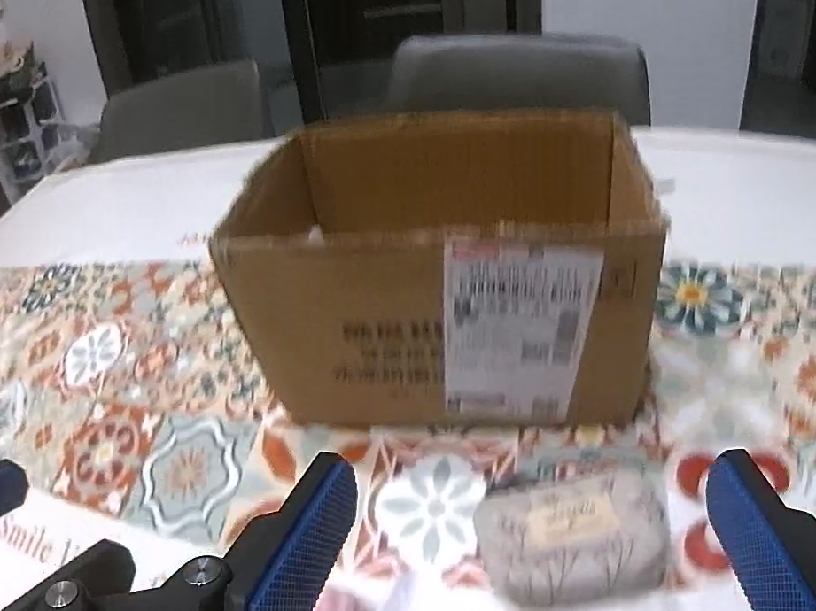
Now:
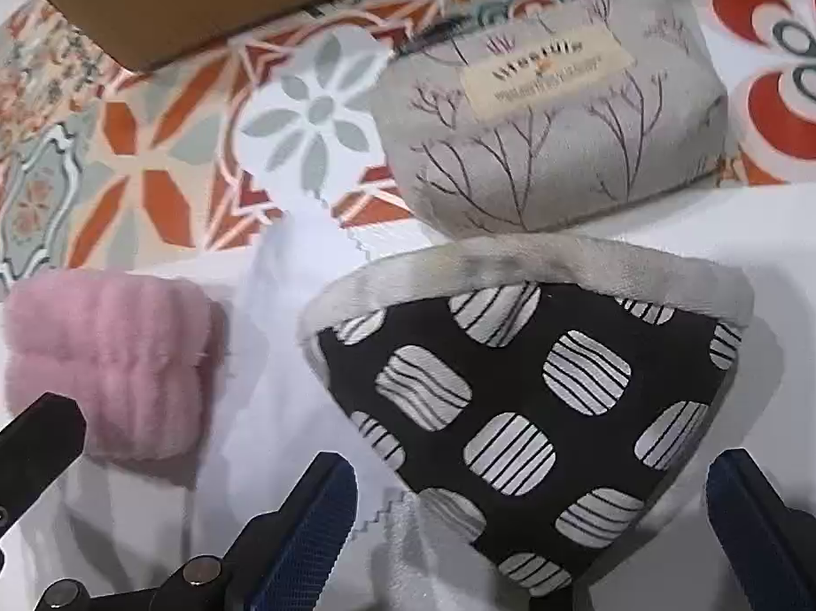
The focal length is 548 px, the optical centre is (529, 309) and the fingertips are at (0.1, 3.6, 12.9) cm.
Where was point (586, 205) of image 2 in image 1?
[586, 599]
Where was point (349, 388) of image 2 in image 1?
out of view
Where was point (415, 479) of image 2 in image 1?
out of view
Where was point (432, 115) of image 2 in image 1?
[510, 538]
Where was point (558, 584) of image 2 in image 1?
out of view
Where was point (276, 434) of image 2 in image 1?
out of view
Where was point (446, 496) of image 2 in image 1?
out of view
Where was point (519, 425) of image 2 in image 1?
out of view
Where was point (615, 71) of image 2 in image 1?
[610, 530]
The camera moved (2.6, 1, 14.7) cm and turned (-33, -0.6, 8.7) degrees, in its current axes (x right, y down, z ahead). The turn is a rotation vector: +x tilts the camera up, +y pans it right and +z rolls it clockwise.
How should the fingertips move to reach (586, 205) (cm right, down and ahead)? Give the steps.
Match in image 1: (586, 599)
Lens distortion: too large to triangulate
Estimated depth ≈ 13.5 cm
Right of the camera = (x - centre x) * depth / focal length = (586 - 529) * 13.5 / 548 = 1.4 cm
Down from the camera = (y - centre y) * depth / focal length = (205 - 309) * 13.5 / 548 = -2.6 cm
Offset = (right, down, depth) - fingertips = (1.4, -2.6, 13.5) - (0.1, 3.6, 12.9) = (1.3, -6.2, 0.6) cm
Is that point where the fingertips would close? no
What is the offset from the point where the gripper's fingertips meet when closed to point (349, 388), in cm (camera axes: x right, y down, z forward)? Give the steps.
Match in image 1: out of view, so can't triangulate
Estimated depth ≈ 11.5 cm
Right of the camera ≈ -4.0 cm
Down from the camera ≈ 1.7 cm
Offset = (right, down, depth) - fingertips = (-4.0, 1.7, 11.5) - (0.1, 3.6, 12.9) = (-4.1, -1.9, -1.4) cm
Is that point where the fingertips would close? no
